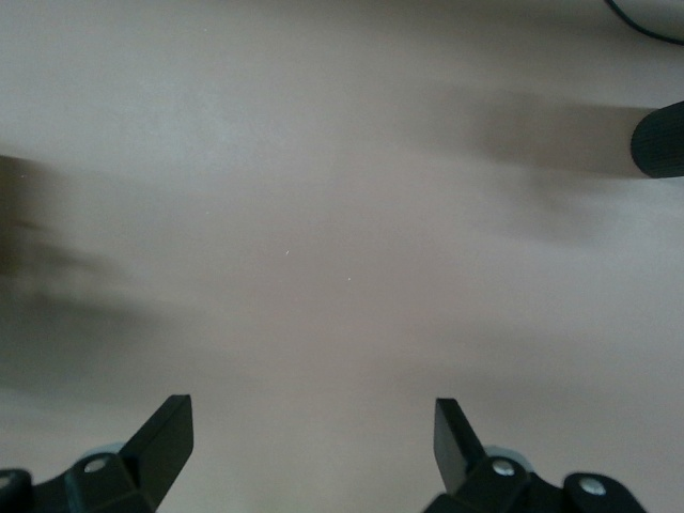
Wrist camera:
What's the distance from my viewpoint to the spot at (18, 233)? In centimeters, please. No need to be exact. 62 cm.
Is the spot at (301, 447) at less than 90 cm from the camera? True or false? True.
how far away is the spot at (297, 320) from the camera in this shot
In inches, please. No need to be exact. 25 in.
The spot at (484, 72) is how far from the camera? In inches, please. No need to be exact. 23 in.
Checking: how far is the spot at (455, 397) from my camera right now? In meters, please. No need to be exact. 0.63 m.
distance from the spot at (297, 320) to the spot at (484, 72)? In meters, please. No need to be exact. 0.44 m.
